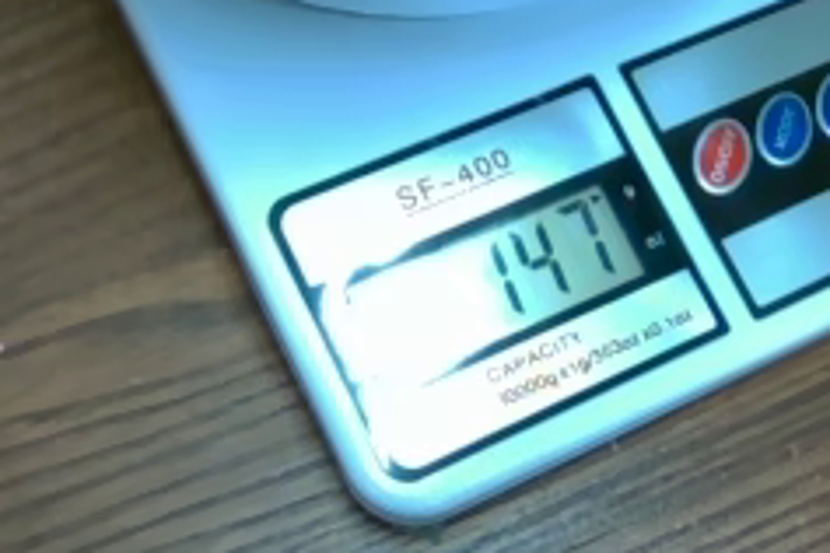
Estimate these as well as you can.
Prompt: In the wrist camera image, does the scale near (x=593, y=155) need to be moved right or left to be at the display?
Response: Left

Prompt: Determine whether the display is down or up from the scale near (x=593, y=155) in the image.
Response: Down

Prompt: Please say whether the display is narrow enough for gripper fingers that open to 4.2 cm. Yes or no?
Response: Yes

